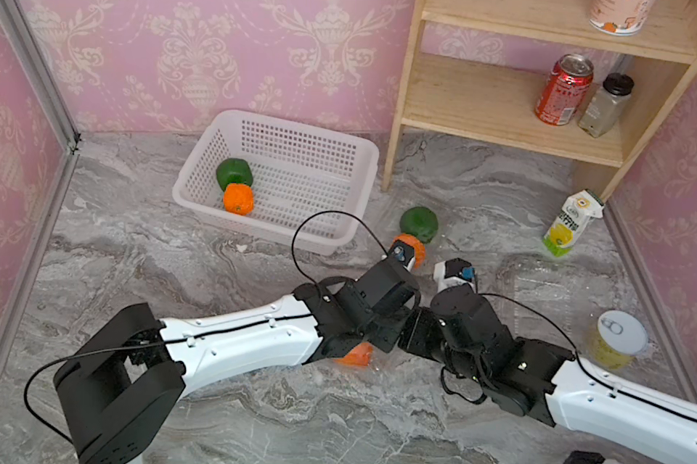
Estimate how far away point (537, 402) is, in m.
0.58
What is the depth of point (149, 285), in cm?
99.2
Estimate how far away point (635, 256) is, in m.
1.09
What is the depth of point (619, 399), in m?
0.53
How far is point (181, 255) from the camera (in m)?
1.03
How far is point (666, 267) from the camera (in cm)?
101.1
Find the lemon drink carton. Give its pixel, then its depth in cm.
(564, 229), 97.4 cm
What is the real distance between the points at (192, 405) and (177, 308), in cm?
17.4
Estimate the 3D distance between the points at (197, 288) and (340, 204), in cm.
32.9
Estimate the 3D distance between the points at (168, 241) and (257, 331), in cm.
55.4
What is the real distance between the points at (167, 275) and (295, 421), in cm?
35.6
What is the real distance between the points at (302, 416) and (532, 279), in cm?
48.8
